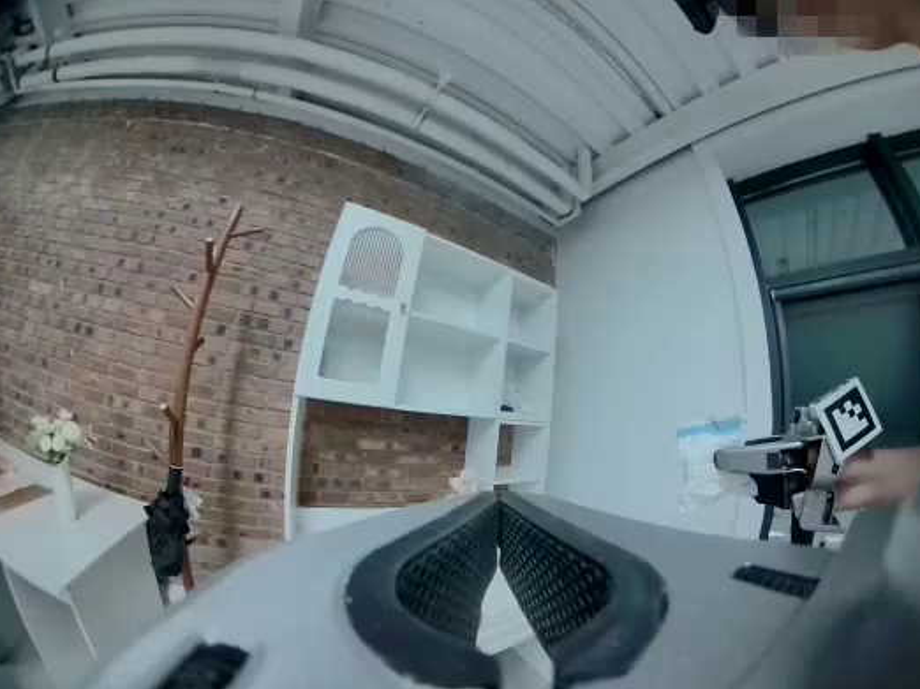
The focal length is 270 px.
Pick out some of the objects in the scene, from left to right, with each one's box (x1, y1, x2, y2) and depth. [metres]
1. white cabinet: [286, 203, 557, 537]; 0.841 m
2. white flower bouquet: [448, 469, 481, 495]; 0.931 m

